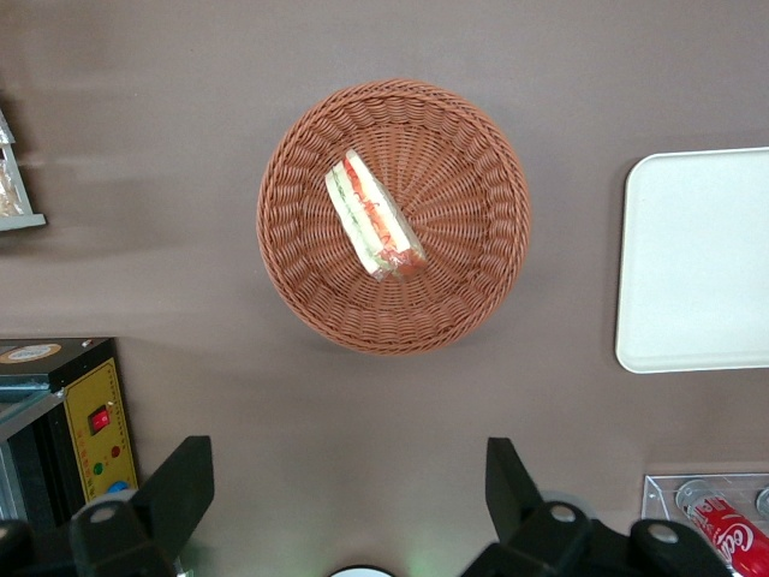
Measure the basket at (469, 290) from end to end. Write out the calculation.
Actual size ≈ 29.3 cm
Opposite edges: (257, 234), (529, 200)
Apparent size = √((529 − 257)² + (234 − 200)²) = 274 px
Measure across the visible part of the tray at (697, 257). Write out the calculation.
Actual size ≈ 26.8 cm
Opposite edges: (692, 152), (692, 370)
Apparent size = 370 − 152 = 218 px
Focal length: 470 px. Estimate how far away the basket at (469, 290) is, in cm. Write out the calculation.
Distance from the camera = focal length × actual size / apparent size = 470 × 29.3 / 274 = 50.3 cm
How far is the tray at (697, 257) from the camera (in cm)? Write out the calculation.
Distance from the camera = focal length × actual size / apparent size = 470 × 26.8 / 218 = 57.8 cm
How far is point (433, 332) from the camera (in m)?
0.540
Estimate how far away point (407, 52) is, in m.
0.507
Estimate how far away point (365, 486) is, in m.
0.644
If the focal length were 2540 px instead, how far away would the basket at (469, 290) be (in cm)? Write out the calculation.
Distance from the camera = focal length × actual size / apparent size = 2540 × 29.3 / 274 = 271.6 cm
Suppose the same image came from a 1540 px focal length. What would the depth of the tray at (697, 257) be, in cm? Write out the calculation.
Distance from the camera = focal length × actual size / apparent size = 1540 × 26.8 / 218 = 189.3 cm
